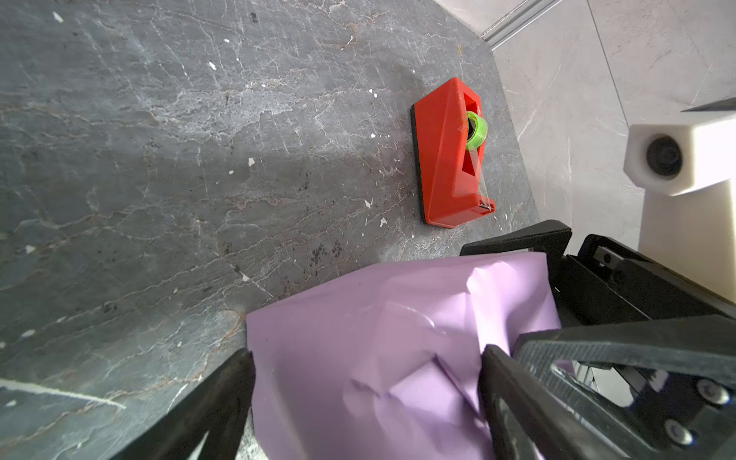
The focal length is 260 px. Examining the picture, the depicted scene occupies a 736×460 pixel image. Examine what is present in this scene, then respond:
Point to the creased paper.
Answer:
(358, 338)

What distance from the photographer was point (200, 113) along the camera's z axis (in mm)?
174

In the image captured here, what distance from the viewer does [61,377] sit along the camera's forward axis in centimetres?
11.4

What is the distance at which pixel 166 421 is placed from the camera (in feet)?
0.198

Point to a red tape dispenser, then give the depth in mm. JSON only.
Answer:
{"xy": [446, 159], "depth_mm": 288}

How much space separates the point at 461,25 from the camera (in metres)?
0.528

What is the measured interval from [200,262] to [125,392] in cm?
6.5

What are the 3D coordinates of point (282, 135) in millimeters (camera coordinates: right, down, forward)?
(-69, -63, 210)

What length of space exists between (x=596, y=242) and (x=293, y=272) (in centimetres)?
21.9

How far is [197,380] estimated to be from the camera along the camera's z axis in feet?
0.473

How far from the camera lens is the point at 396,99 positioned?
12.77 inches

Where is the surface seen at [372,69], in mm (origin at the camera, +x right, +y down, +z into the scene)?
(7, -166, 305)

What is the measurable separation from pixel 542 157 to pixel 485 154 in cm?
25.9

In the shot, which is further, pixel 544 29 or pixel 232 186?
pixel 544 29

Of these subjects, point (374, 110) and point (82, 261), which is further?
point (374, 110)

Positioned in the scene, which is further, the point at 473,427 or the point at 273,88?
the point at 273,88

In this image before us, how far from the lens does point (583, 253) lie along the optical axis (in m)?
0.188

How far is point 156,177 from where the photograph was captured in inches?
5.95

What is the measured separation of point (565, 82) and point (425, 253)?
0.568 meters
